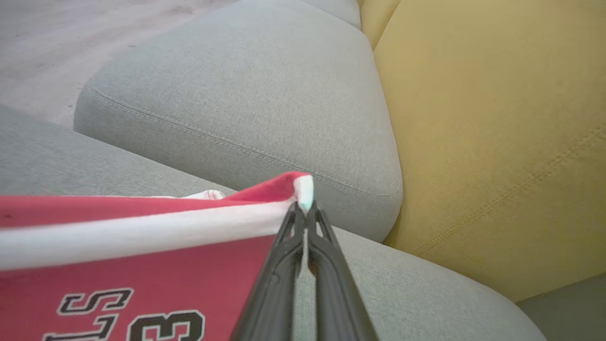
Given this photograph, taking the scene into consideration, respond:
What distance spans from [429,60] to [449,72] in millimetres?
120

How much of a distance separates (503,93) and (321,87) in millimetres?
302

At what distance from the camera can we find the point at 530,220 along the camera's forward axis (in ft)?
0.962

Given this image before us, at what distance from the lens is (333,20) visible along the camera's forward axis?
1.007 meters

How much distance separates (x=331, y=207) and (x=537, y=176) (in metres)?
0.260

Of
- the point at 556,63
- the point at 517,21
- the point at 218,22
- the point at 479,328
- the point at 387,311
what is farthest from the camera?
the point at 218,22

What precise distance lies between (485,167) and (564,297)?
33.3 centimetres

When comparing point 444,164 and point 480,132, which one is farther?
point 444,164

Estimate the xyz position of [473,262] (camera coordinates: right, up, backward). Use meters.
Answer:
(0.269, -0.114, -0.365)

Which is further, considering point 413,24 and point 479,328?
point 413,24

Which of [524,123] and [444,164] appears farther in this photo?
[444,164]

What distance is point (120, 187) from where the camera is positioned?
0.648 ft

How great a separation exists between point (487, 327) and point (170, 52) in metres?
0.591

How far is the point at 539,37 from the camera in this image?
0.306m

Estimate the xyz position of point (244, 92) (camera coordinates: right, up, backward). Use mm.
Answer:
(-96, 158, -379)

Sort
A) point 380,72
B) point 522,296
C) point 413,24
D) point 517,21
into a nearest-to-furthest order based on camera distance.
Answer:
point 517,21, point 522,296, point 413,24, point 380,72

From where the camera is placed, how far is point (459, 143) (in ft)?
1.225

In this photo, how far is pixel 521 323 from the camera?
27.7cm

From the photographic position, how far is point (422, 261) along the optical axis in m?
0.298

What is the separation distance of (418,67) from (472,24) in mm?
147

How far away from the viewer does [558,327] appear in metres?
0.397

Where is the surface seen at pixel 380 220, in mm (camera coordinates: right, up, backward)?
(134, -54, -407)

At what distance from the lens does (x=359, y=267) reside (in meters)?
0.233
